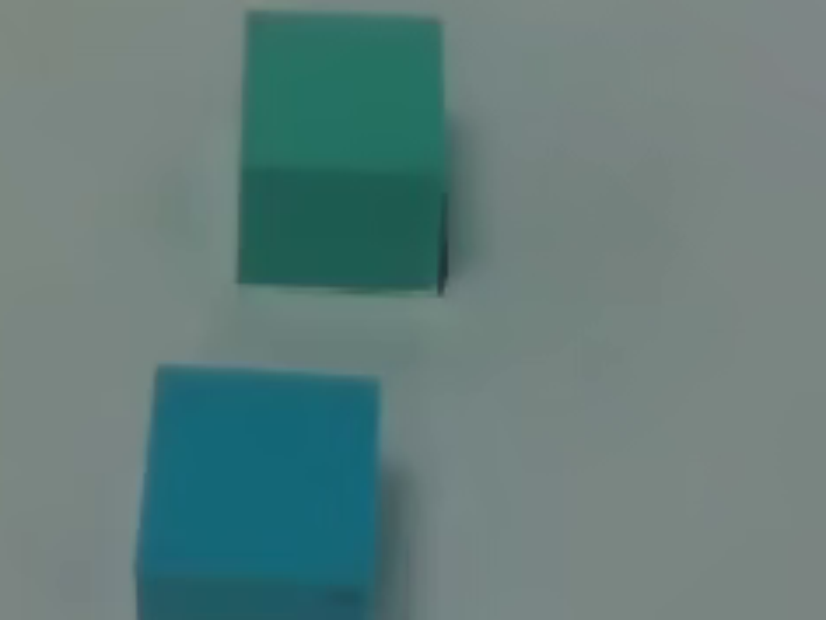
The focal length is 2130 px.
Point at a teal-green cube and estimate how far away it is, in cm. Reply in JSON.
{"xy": [341, 148], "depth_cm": 41.4}
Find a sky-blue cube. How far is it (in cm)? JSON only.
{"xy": [267, 516], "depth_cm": 36.5}
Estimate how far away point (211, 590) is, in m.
0.363
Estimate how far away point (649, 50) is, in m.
0.489
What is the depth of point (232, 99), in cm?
47.3
